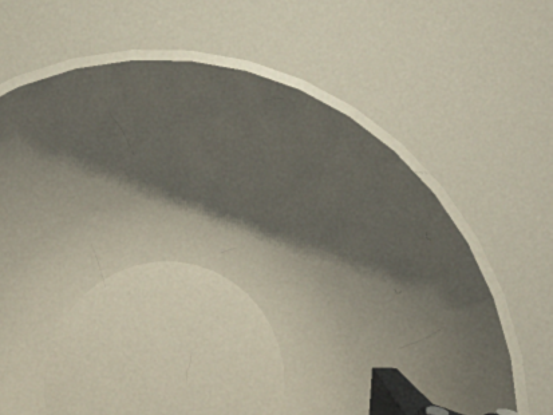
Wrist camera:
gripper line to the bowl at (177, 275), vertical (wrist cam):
up by 2.7 cm
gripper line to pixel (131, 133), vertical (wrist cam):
up by 7.3 cm
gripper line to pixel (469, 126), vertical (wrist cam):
up by 7.7 cm
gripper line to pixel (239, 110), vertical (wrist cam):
up by 8.0 cm
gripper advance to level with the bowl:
3.5 cm
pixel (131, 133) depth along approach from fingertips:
2.2 cm
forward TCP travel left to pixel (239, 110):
1.7 cm
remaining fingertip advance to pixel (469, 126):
6.6 cm
